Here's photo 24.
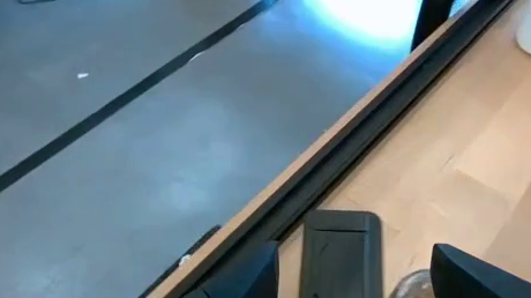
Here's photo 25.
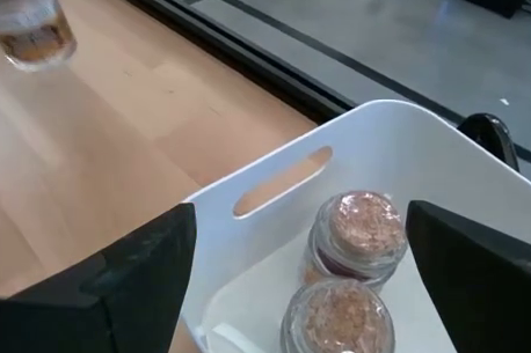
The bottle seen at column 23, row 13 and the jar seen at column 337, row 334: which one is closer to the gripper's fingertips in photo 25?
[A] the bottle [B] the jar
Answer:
[B]
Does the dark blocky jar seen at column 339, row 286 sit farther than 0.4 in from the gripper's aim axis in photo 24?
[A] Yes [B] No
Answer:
[A]
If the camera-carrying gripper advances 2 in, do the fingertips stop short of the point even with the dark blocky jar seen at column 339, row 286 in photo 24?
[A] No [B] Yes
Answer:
[A]
